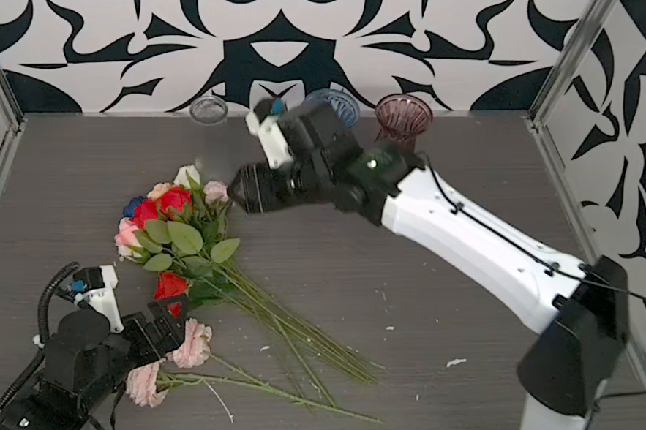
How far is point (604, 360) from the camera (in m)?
0.498
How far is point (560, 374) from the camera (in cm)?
48.0
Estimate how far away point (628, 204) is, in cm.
100.7
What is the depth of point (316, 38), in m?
1.142
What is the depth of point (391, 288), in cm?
97.3
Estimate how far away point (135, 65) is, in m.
1.196
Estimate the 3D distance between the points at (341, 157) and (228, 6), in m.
0.567
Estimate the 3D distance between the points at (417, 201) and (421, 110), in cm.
46.8
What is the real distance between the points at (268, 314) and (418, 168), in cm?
42.4
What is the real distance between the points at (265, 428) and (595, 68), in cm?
92.8
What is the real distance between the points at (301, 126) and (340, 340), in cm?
44.4
